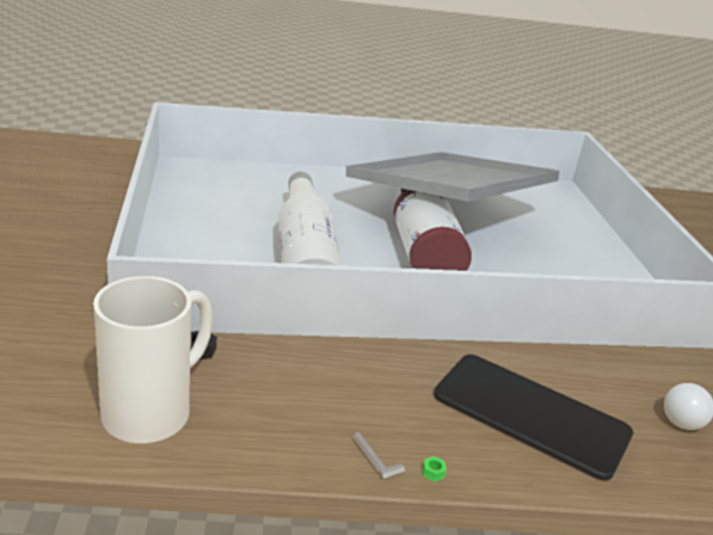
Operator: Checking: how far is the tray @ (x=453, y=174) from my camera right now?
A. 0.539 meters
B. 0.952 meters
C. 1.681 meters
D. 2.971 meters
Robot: B
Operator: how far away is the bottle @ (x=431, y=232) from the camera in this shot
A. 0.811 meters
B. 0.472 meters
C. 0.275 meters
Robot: A
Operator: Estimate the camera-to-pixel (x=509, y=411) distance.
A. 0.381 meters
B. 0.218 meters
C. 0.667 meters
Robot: C
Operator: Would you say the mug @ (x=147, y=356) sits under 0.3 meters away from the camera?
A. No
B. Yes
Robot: A
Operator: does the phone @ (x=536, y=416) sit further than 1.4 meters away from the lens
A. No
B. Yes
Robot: A
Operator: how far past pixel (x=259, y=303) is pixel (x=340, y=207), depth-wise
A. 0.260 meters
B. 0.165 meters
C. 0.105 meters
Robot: A
